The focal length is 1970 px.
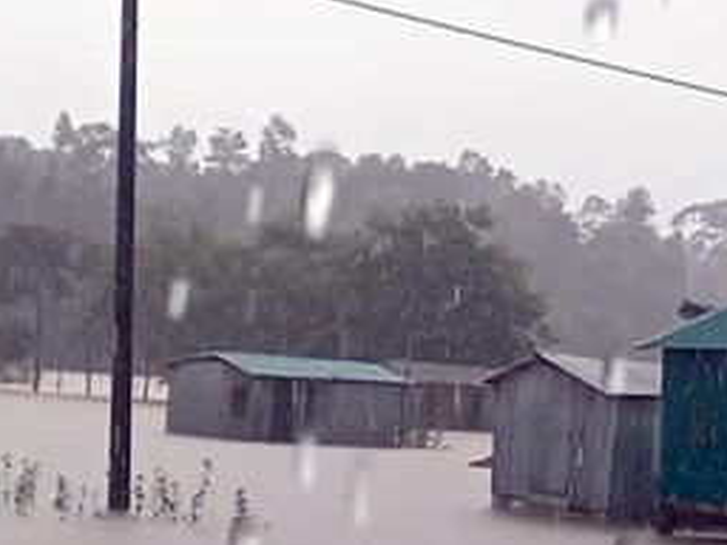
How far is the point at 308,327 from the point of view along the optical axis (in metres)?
73.2

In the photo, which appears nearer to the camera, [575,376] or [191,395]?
[575,376]

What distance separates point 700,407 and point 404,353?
1769 inches

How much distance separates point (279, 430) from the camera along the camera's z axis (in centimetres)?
4599

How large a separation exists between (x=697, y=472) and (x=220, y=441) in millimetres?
20897

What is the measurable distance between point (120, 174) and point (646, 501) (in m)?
9.02

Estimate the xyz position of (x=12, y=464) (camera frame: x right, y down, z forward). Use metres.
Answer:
(-5.68, 3.10, 31.49)

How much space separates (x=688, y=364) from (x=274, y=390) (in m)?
21.3

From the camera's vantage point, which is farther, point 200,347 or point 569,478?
point 200,347

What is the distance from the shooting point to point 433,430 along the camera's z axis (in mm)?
55829

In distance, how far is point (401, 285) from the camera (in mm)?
70251

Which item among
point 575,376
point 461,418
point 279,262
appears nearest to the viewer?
point 575,376

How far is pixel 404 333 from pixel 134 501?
45488mm

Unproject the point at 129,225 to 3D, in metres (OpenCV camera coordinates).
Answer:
(-2.78, -0.56, 23.25)

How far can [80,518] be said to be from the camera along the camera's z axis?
22.1m

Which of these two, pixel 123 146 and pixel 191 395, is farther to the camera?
pixel 191 395

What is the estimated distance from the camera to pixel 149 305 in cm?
7872

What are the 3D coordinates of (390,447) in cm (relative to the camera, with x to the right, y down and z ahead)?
(65, 423, 4761)

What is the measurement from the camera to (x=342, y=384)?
154ft

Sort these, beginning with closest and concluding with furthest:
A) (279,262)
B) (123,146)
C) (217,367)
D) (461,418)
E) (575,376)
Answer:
(123,146) < (575,376) < (217,367) < (461,418) < (279,262)

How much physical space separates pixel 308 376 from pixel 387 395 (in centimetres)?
252

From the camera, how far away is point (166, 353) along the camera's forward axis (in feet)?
254

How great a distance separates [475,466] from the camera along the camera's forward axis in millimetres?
39905
